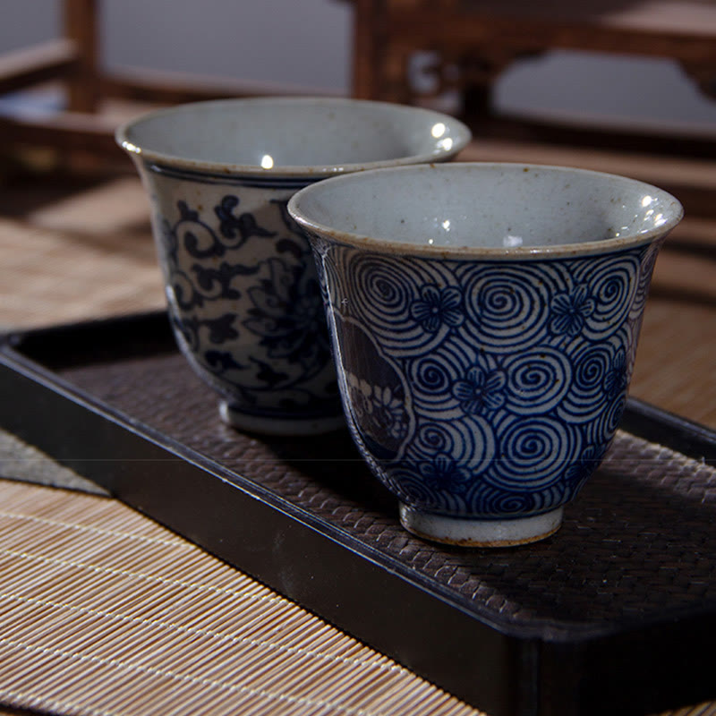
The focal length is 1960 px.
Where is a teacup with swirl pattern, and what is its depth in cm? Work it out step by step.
Pixel: (484, 332)
Endpoints: (479, 544), (487, 166)
Size in pixels = sqrt((487 - 479)^2 + (544 - 166)^2) = 378 px
Physical size: about 7.3 cm
Distance from the camera = focal length * physical size / size in pixels = 1960 * 7.3 / 378 = 37.9 cm
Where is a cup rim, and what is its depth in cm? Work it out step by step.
Pixel: (483, 250)
Endpoints: (290, 212), (679, 220)
Size in pixels = sqrt((679 - 290)^2 + (220 - 212)^2) = 389 px
Physical size: about 7.1 cm
Distance from the camera = focal length * physical size / size in pixels = 1960 * 7.1 / 389 = 35.8 cm
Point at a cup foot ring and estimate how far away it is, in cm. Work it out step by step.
Pixel: (481, 529)
Endpoints: (402, 524), (558, 529)
Size in pixels = sqrt((558 - 402)^2 + (529 - 524)^2) = 156 px
Physical size: about 3.1 cm
Distance from the camera = focal length * physical size / size in pixels = 1960 * 3.1 / 156 = 38.9 cm
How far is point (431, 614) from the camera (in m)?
0.355
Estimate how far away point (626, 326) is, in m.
0.374
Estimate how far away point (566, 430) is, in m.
0.375
